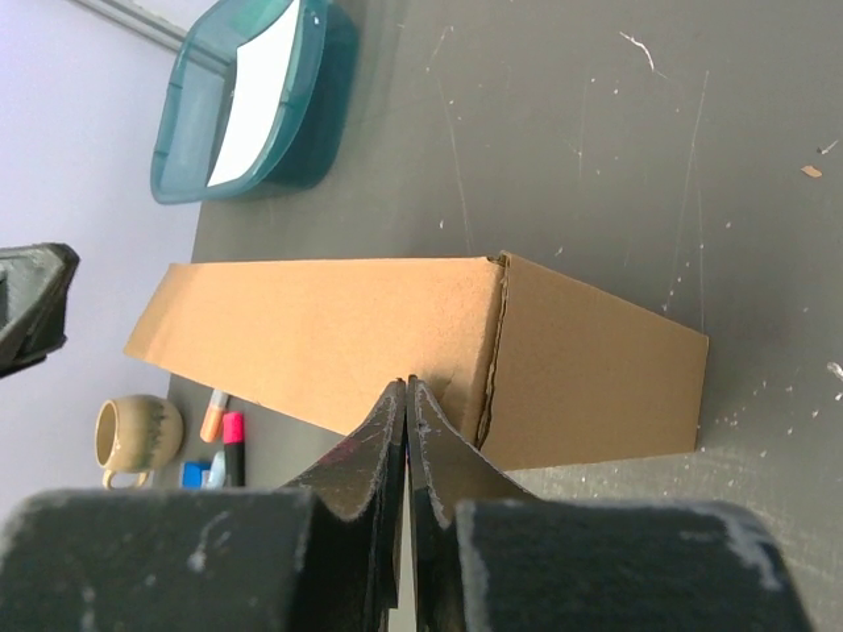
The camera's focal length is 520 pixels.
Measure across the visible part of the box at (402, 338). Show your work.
Real size ≈ 31.2 cm
Opposite edges: (159, 287), (700, 402)
Size in pixels = √((700 − 159)² + (402 − 287)²) = 553 px
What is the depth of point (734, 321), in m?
0.259
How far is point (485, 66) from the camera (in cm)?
40.9
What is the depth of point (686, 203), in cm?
28.4
